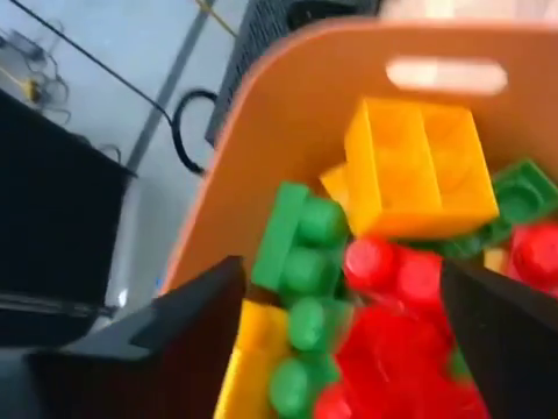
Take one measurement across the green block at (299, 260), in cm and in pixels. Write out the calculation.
True span ≈ 6.4 cm
Endpoints: (285, 303), (320, 198)
Apparent span = sqrt((320 - 285)^2 + (303 - 198)^2) = 111 px
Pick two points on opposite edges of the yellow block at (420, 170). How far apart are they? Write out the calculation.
True span ≈ 7.1 cm
Endpoints: (420, 104), (420, 238)
Apparent span = 238 - 104 = 134 px
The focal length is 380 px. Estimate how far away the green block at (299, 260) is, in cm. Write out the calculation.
Depth = focal length * true span / apparent span = 380 * 6.4 / 111 = 21.9 cm
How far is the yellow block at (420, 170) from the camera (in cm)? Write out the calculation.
Depth = focal length * true span / apparent span = 380 * 7.1 / 134 = 20.1 cm
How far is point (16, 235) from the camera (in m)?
1.05
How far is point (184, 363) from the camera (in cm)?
6.6
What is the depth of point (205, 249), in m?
0.19
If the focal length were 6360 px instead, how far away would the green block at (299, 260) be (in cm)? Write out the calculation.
Depth = focal length * true span / apparent span = 6360 * 6.4 / 111 = 366.7 cm
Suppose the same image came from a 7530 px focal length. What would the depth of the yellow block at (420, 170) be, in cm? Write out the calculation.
Depth = focal length * true span / apparent span = 7530 * 7.1 / 134 = 399.0 cm
